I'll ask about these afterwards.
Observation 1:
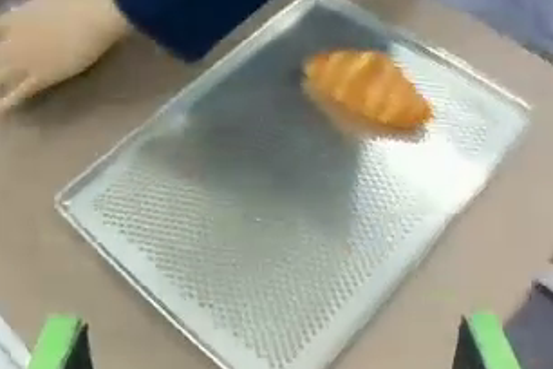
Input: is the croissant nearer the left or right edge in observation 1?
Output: right
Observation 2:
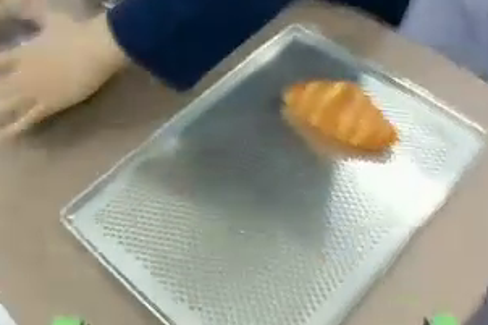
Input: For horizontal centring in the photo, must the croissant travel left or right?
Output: left
